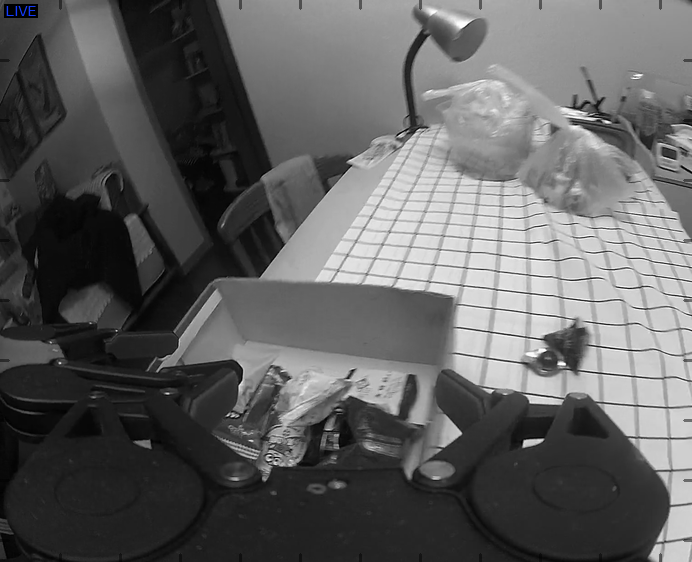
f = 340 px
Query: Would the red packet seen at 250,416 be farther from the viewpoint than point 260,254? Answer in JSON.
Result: {"value": false}
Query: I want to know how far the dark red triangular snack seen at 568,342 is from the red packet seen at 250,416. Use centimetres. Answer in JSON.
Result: {"value_cm": 33.6}
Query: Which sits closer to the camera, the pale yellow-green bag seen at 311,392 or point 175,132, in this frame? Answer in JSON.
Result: {"value": "pale yellow-green bag seen at 311,392"}
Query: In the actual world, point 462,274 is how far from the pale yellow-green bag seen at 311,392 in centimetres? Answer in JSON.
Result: {"value_cm": 28.5}
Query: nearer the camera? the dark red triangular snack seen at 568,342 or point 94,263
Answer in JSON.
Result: {"value": "dark red triangular snack seen at 568,342"}
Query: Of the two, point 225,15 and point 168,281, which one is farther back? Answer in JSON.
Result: {"value": "point 168,281"}
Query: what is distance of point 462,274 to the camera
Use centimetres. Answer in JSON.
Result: {"value_cm": 46.1}
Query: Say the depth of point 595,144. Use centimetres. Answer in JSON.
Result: {"value_cm": 42.7}
